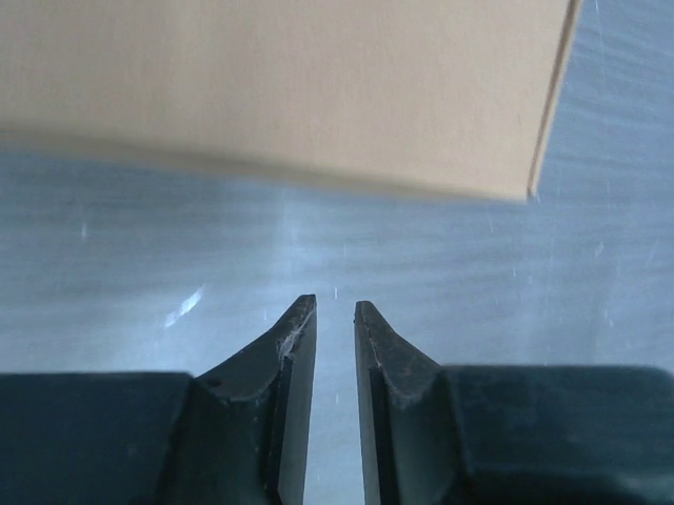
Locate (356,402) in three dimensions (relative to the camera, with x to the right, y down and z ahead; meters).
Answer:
(0.012, 0.095, 0.264)

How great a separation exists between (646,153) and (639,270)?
4.48 inches

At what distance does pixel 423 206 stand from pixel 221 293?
130 mm

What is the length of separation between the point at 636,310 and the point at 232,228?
414 millimetres

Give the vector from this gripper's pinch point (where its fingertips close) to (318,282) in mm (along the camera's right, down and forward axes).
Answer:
(-8, -1, 82)

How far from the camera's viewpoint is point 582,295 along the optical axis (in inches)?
14.10

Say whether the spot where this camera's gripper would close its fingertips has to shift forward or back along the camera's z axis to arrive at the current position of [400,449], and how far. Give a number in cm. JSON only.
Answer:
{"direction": "back", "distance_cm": 9.7}

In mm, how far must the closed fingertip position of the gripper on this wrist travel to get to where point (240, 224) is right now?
77

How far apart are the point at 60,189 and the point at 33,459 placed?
6.57 inches

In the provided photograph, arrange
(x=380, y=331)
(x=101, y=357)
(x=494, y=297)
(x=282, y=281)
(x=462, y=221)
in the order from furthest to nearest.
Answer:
(x=494, y=297) > (x=462, y=221) > (x=282, y=281) > (x=101, y=357) > (x=380, y=331)

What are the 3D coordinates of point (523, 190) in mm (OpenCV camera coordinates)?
(95, -32, 208)

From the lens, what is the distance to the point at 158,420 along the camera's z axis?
33 millimetres

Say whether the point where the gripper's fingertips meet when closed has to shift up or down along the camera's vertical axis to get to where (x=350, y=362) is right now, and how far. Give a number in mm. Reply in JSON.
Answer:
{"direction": "down", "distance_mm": 50}

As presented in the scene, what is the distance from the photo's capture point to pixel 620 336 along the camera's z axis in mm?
406

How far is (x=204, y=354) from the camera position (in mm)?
210

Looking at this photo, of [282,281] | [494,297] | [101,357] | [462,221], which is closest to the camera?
[101,357]

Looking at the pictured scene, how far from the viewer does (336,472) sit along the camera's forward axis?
27.1cm

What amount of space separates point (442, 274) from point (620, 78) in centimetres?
21.4

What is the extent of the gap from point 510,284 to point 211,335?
0.219 m

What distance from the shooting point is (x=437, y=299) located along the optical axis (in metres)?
0.277

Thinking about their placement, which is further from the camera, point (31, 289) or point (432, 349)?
point (432, 349)

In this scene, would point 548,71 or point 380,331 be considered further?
point 548,71

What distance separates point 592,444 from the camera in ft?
0.103

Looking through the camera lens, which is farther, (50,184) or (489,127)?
(489,127)

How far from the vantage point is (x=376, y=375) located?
0.078 metres

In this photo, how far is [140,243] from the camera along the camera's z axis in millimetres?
184

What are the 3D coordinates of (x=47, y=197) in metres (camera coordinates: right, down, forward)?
(-0.116, -0.023, 0.164)
